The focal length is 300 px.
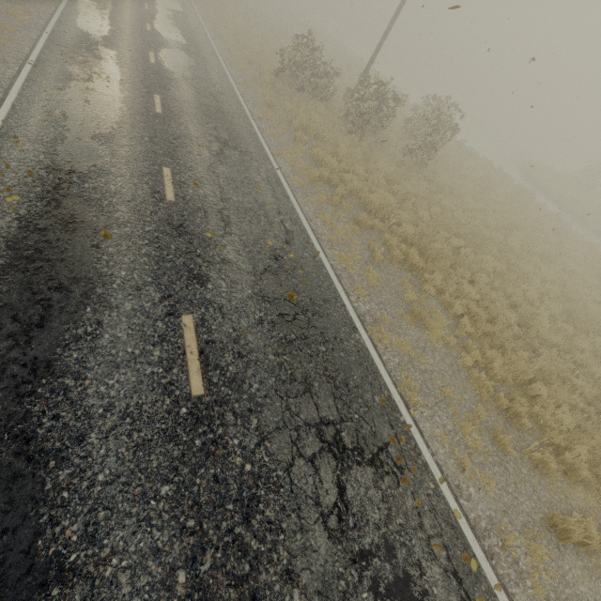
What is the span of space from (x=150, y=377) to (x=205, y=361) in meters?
0.81

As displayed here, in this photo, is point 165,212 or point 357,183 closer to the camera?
point 165,212

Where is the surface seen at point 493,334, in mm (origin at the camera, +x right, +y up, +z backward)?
(5674, -1008, -8836)

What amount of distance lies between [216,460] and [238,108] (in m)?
13.7

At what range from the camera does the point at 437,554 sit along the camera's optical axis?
14.0 ft

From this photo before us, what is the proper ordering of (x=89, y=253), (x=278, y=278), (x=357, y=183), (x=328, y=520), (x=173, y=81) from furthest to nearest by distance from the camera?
1. (x=173, y=81)
2. (x=357, y=183)
3. (x=278, y=278)
4. (x=89, y=253)
5. (x=328, y=520)

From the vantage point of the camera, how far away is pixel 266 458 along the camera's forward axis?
168 inches

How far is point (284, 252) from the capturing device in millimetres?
7531

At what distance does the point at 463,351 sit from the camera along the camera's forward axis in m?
7.71

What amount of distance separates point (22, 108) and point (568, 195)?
1369 inches

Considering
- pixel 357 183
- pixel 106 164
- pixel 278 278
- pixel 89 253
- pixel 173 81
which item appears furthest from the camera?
pixel 173 81

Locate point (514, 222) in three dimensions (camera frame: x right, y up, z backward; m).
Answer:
(10.78, 3.95, -15.16)

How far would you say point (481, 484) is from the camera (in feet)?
17.9

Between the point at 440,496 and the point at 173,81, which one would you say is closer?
the point at 440,496

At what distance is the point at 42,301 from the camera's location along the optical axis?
15.4 ft

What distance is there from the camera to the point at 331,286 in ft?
24.1

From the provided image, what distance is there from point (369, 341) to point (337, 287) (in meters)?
1.58

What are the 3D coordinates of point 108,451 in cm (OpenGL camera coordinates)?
(-239, -187, -374)

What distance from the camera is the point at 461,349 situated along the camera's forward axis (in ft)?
25.4

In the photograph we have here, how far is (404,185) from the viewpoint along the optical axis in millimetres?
13070

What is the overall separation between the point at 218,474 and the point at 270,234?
5.58 metres

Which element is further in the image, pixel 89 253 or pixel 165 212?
pixel 165 212

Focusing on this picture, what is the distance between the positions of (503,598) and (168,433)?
17.2 feet
